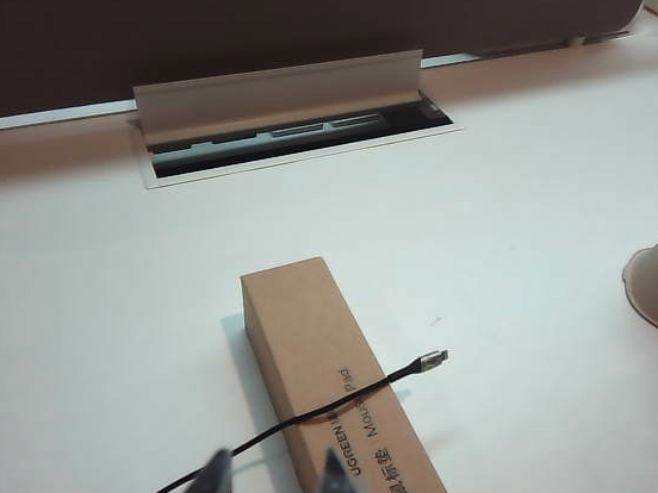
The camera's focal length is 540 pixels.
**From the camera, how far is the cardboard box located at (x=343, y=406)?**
33cm

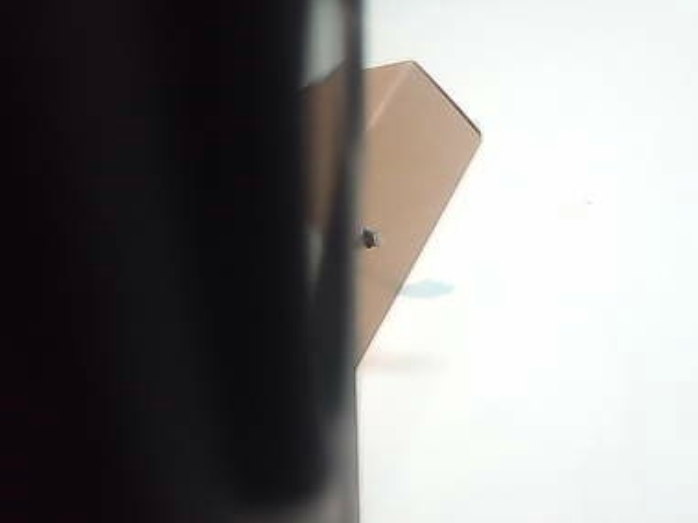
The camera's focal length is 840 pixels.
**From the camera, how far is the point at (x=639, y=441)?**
30cm

